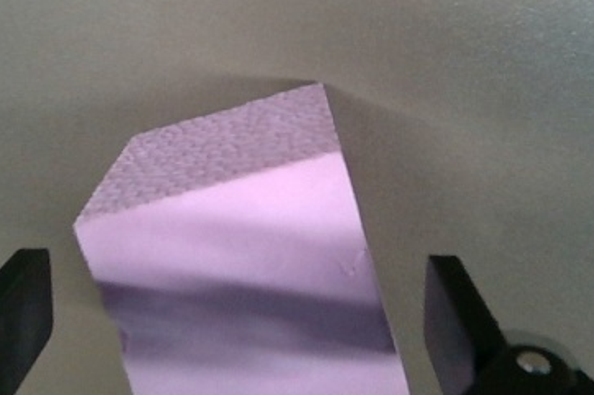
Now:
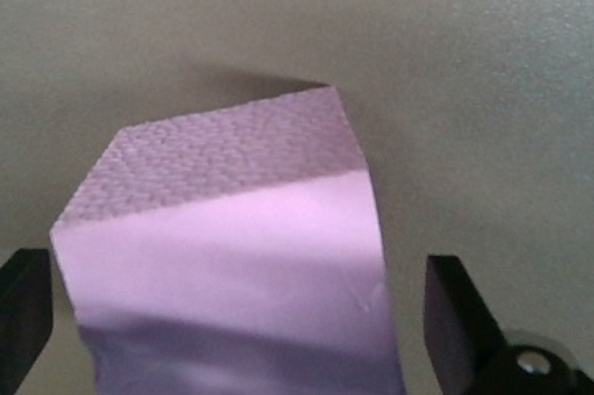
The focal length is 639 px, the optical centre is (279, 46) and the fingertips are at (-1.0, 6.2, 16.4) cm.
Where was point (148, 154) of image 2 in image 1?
[156, 155]
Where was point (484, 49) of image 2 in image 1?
[457, 38]
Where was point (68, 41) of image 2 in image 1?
[80, 61]
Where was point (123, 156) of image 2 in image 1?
[135, 159]
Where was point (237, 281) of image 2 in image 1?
[236, 258]
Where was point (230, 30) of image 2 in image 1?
[224, 40]
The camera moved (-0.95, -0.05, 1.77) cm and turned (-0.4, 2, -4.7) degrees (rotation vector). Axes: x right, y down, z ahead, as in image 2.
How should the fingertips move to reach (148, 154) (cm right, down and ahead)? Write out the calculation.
Same point in image 1: (156, 155)
Lens distortion: small
Corrected for the turn = (156, 155) rotated by (0.4, -2, 4.7) degrees = (124, 140)
Parallax in x = 124 - 148 = -24 px
Pixels from centre = 124 - 279 = -155 px
Depth = (focal length · move right - pixels from centre · move ahead) / parallax = (639 · (-0.95) - (-155) · 1.77) / (-24) = (-607.05 - (-274.35)) / (-24) = -332.7 / (-24) = 13.9 cm
Right of the camera = (x - centre x) · depth / focal length = (148 - 279) · 13.9 / 639 = -2.8 cm
Down from the camera = (y - centre y) · depth / focal length = (154 - 46) · 13.9 / 639 = 2.3 cm
From the fingertips = (right, down, depth) - fingertips = (-2.8, 2.3, 13.9) - (-1.0, 6.2, 16.4) = (-1.8, -3.9, -2.5) cm
Between the fingers? no
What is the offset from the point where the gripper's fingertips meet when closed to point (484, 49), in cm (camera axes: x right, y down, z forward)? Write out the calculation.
Same point in image 1: (457, 38)
Lens distortion: small
Corrected for the turn = (457, 38) rotated by (0.4, -2, 4.7) degrees = (433, 47)
Parallax in x = 433 - 484 = -51 px
Pixels from centre = 433 - 279 = 154 px
Depth = (focal length · move right - pixels from centre · move ahead) / parallax = (639 · (-0.95) - 154 · 1.77) / (-51) = (-607.05 - 272.58) / (-51) = -879.63 / (-51) = 17.2 cm
Right of the camera = (x - centre x) · depth / focal length = (484 - 279) · 17.2 / 639 = 5.5 cm
Down from the camera = (y - centre y) · depth / focal length = (49 - 46) · 17.2 / 639 = 0.1 cm
From the fingertips = (right, down, depth) - fingertips = (5.5, 0.1, 17.2) - (-1.0, 6.2, 16.4) = (6.5, -6.1, 0.8) cm
Between the fingers? no
